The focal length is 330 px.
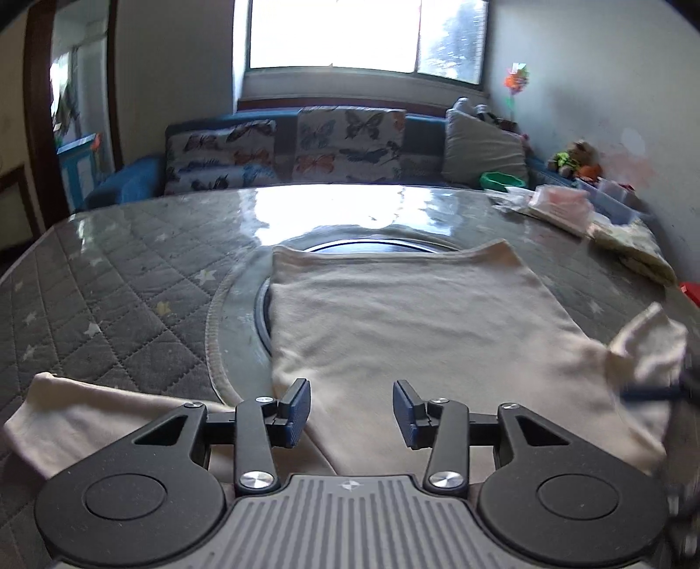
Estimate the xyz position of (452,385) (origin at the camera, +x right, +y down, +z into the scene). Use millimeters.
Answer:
(70, 55, 220)

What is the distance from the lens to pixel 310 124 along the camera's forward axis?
5.161 ft

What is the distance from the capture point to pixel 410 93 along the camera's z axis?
7.096 feet

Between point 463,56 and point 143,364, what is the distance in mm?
3241

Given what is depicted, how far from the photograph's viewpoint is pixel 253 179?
1.498 metres

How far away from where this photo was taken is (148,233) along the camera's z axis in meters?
0.392

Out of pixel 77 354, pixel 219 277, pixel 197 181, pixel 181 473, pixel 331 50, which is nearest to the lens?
pixel 181 473

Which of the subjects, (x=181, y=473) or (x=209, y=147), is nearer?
(x=181, y=473)

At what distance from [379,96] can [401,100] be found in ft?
0.592

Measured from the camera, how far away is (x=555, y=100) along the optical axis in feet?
5.186

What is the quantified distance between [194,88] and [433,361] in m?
2.046

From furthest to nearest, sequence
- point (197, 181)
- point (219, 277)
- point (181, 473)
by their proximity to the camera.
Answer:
point (197, 181) → point (219, 277) → point (181, 473)

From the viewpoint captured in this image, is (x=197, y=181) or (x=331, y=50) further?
(x=331, y=50)

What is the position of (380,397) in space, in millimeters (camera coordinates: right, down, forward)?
(18, 59, 209)

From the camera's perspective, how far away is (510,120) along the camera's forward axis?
6.711ft

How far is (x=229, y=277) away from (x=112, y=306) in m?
0.131

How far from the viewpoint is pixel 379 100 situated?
1.954 meters

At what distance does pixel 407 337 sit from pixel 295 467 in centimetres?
13.9

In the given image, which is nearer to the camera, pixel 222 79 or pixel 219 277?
pixel 219 277

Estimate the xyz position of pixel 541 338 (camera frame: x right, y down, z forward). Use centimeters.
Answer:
(17.1, 2.7, 26.0)

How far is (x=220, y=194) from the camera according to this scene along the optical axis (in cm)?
51.4

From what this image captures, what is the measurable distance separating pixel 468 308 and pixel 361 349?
11.7 centimetres

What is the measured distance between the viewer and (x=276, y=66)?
1994mm
